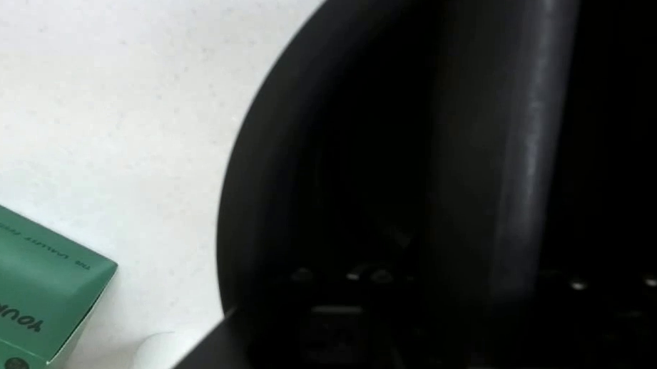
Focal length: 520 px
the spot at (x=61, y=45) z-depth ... 35.8cm
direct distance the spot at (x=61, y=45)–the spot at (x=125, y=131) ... 6.7cm
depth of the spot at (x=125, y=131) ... 37.9cm
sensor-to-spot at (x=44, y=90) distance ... 36.9cm
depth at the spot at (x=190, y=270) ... 41.9cm
